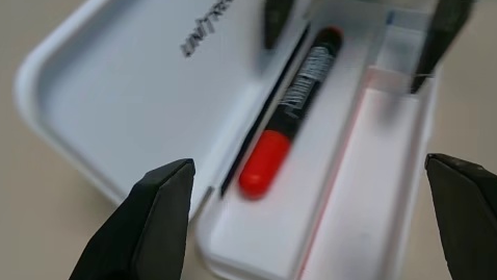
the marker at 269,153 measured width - 1.5 centimeters
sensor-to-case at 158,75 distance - 17.6 centimeters
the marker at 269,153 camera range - 19.8 centimeters
